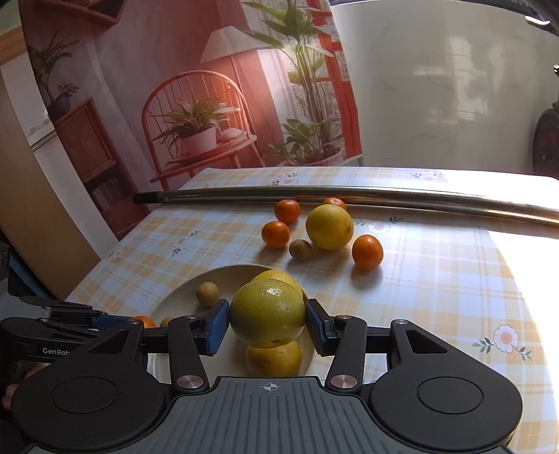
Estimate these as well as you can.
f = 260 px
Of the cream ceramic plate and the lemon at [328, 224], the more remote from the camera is the lemon.
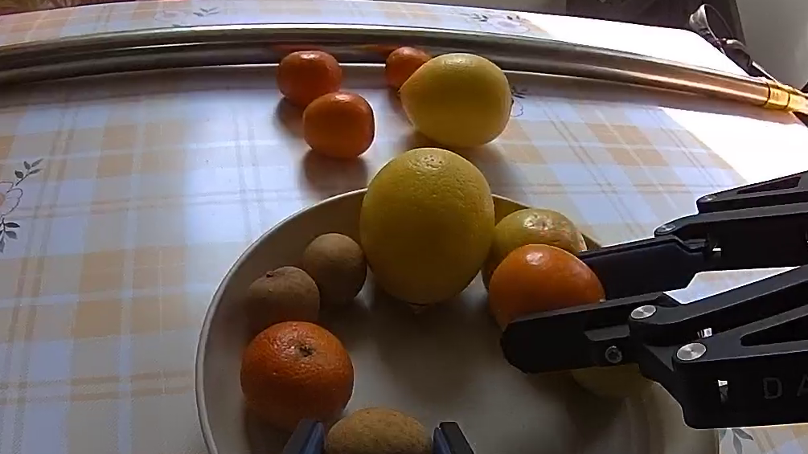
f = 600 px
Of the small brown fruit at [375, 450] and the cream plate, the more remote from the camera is the cream plate.
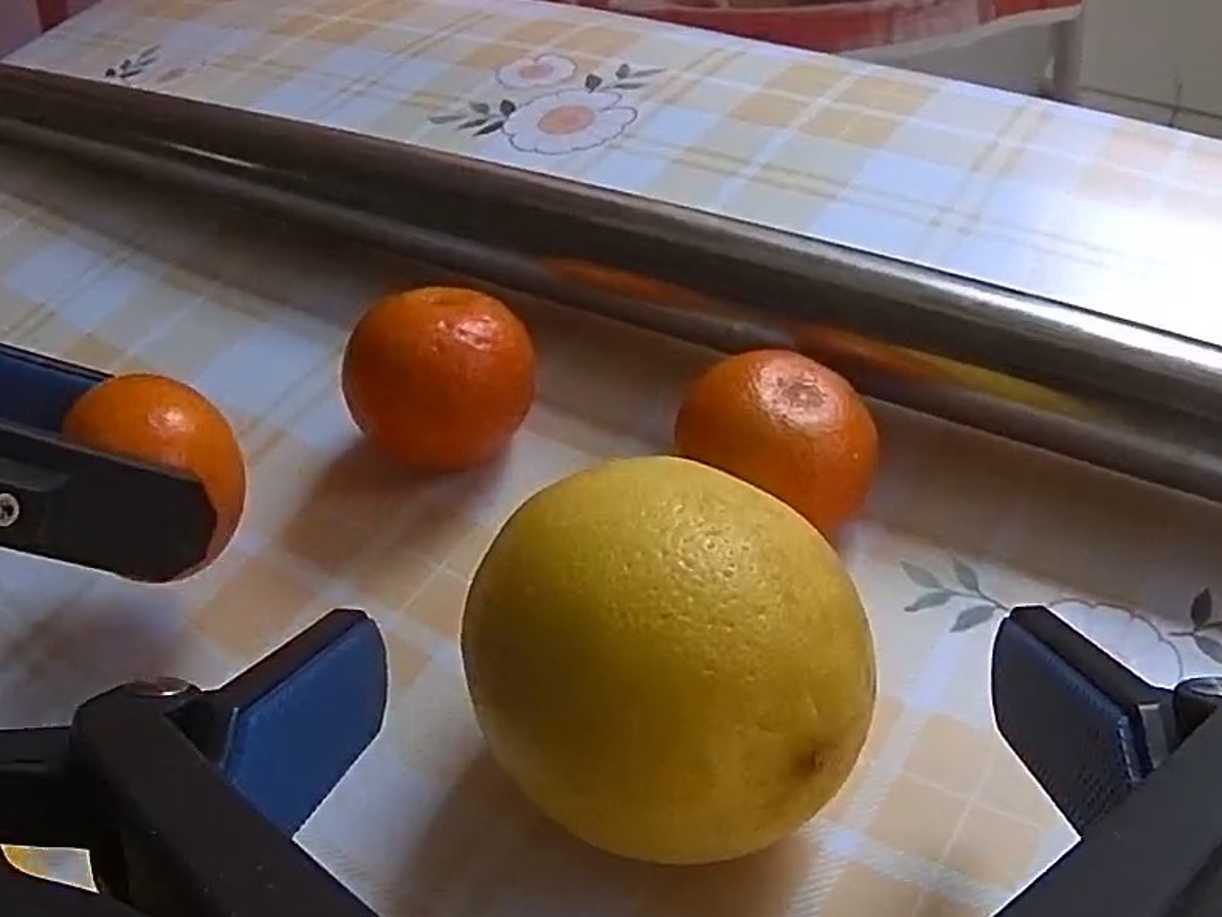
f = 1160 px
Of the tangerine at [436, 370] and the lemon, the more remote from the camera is the tangerine.
